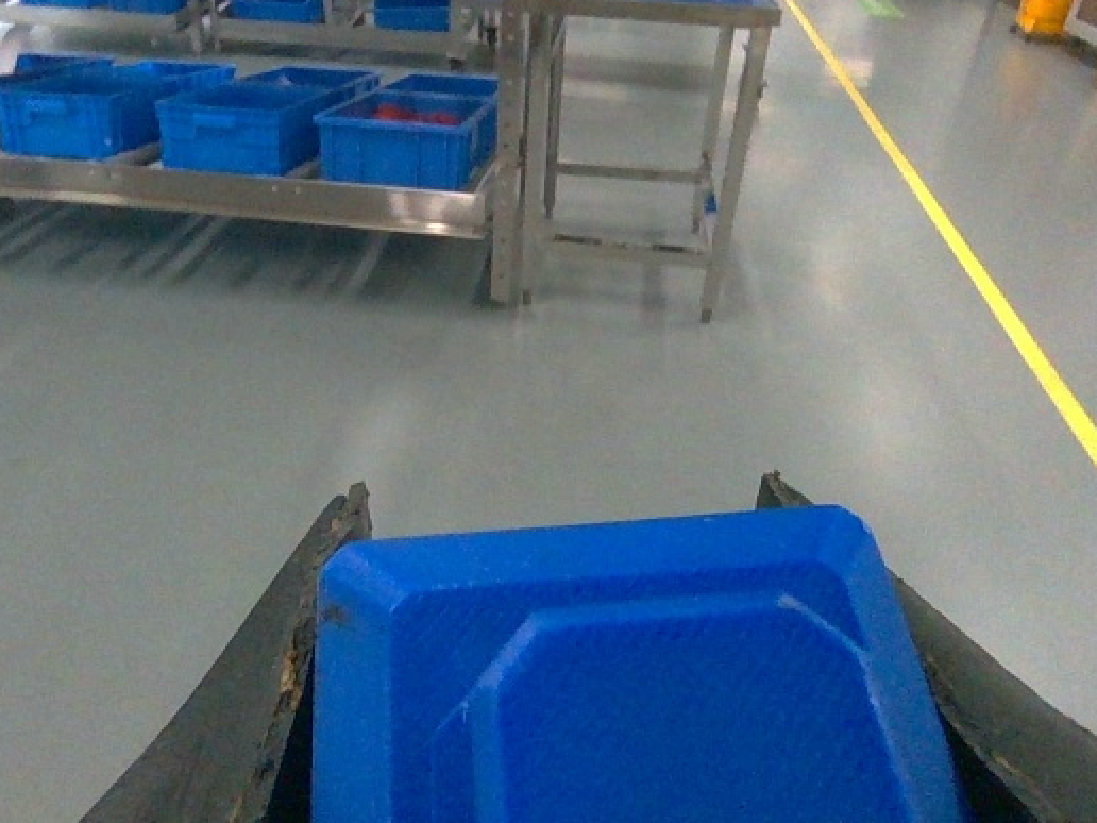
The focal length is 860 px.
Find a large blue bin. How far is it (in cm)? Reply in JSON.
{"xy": [681, 668], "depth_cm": 6.1}
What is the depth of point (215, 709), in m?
0.066
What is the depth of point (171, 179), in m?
2.053
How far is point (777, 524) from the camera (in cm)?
6.8
